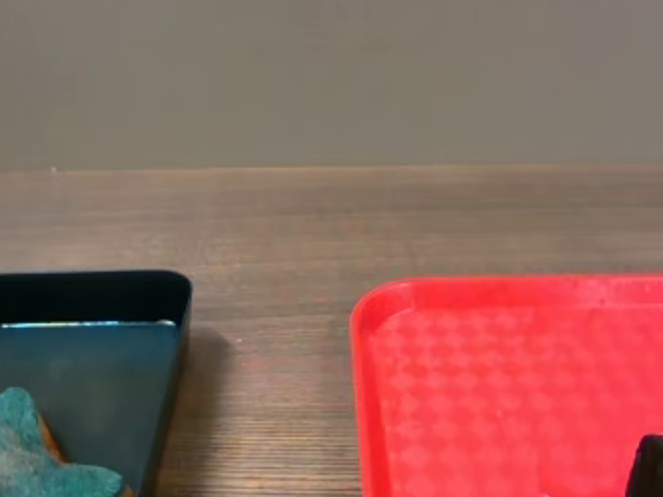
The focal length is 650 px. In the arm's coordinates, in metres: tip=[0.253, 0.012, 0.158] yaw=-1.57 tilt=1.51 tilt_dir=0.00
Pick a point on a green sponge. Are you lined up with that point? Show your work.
Green sponge: pixel (50, 492)
Going straight down, the gripper lands: below the picture
Gap right in the picture: about -0.104 m
Gap up in the picture: about 0.108 m
Picture right, in the arm's axes = (cos(yaw), sin(yaw)) = (cos(-1.57), sin(-1.57)) = (0.001, -1.000)
Picture up, in the arm's axes = (-sin(yaw), cos(yaw)) = (1.000, 0.001)
Move = gap right * picture right + gap up * picture up = -0.104 * (0.001, -1.000) + 0.108 * (1.000, 0.001) = (0.108, 0.104) m
Goal = tip + move = (0.253, 0.012) + (0.108, 0.104) = (0.361, 0.116) m
Length of the move = sqrt(0.108^2 + 0.104^2) = 0.150 m
Lined up (within 0.02 m)? 0.150 >= 0.02, so no
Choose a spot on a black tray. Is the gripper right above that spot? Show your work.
Black tray: pixel (72, 338)
Going straight down, the gripper lands: below the picture
Gap right in the picture: about -0.144 m
Gap up in the picture: about 0.243 m
Picture right, in the arm's axes = (cos(yaw), sin(yaw)) = (cos(-1.57), sin(-1.57)) = (0.001, -1.000)
Picture up, in the arm's axes = (-sin(yaw), cos(yaw)) = (1.000, 0.001)
Move = gap right * picture right + gap up * picture up = -0.144 * (0.001, -1.000) + 0.243 * (1.000, 0.001) = (0.243, 0.144) m
Goal = tip + move = (0.253, 0.012) + (0.243, 0.144) = (0.496, 0.156) m
Length of the move = sqrt(0.243^2 + 0.144^2) = 0.282 m
Lined up (within 0.02 m)? 0.282 >= 0.02, so no
